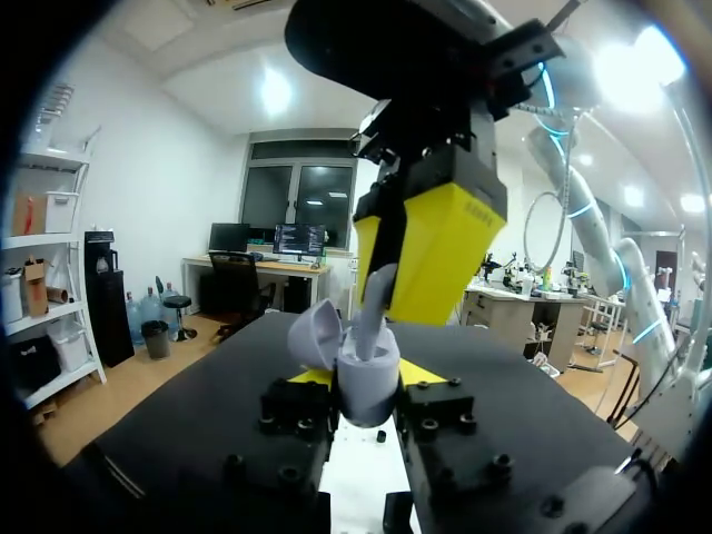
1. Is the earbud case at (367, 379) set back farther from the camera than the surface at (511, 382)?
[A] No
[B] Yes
A
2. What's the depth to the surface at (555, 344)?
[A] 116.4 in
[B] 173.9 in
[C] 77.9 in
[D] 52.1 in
D
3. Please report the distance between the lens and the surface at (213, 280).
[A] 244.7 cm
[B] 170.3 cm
A
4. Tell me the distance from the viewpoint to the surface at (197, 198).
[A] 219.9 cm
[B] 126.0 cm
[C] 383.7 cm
A
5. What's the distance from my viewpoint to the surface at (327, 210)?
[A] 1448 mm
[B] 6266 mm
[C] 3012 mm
C
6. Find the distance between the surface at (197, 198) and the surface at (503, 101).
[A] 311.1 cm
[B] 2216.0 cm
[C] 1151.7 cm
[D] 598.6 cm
A
